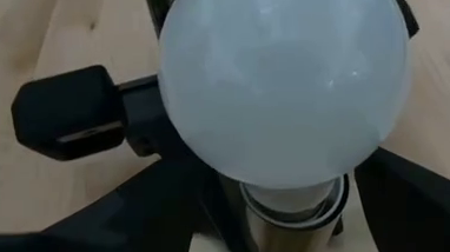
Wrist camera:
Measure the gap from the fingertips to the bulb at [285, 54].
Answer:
47 mm.
